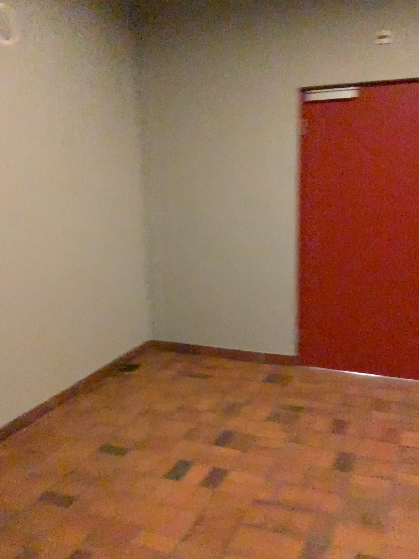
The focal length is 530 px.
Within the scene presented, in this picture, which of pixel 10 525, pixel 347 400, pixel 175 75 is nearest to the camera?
pixel 10 525

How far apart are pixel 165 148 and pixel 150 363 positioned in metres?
1.80

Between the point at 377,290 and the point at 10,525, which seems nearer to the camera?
the point at 10,525

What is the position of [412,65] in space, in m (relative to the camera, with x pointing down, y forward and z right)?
(-1.47, 3.66, 1.40)

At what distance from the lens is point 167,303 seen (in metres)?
4.75

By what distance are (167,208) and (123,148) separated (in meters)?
0.63

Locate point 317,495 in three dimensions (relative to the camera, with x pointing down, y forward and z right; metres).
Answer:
(1.07, 2.63, 0.54)

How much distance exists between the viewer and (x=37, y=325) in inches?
138

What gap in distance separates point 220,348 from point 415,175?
83.0 inches

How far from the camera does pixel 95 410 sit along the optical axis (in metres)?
3.61

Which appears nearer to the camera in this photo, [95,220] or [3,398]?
[3,398]

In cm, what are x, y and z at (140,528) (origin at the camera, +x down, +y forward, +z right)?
(113, 241, -31)

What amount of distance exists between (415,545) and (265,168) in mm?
2803

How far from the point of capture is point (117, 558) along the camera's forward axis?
2.23m

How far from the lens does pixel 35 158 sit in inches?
132

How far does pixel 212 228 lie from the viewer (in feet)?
14.7

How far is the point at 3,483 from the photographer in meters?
2.79

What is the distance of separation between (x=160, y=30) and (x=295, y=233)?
1920 mm

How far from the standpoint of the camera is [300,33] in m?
3.88

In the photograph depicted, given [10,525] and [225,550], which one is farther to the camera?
[10,525]

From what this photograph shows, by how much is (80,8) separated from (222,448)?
3009 millimetres

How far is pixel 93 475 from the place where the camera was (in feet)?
9.29

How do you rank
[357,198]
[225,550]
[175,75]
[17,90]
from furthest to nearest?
[175,75], [357,198], [17,90], [225,550]
